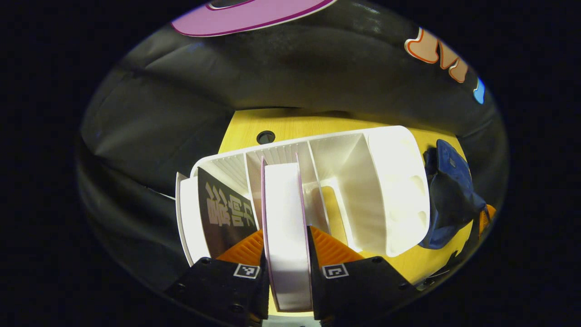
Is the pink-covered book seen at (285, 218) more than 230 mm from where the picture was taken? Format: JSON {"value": false}
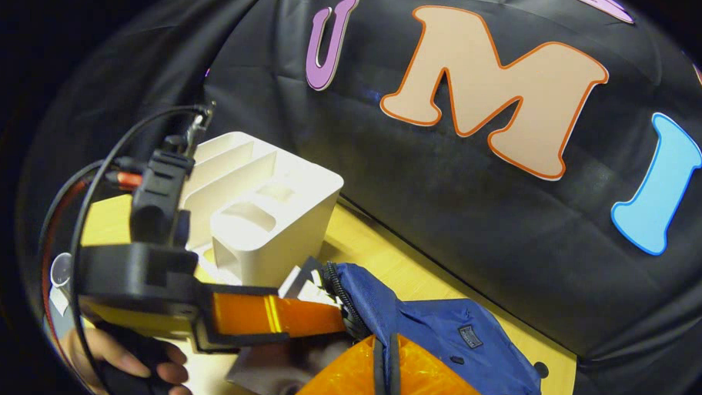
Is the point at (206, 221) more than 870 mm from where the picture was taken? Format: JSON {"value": false}
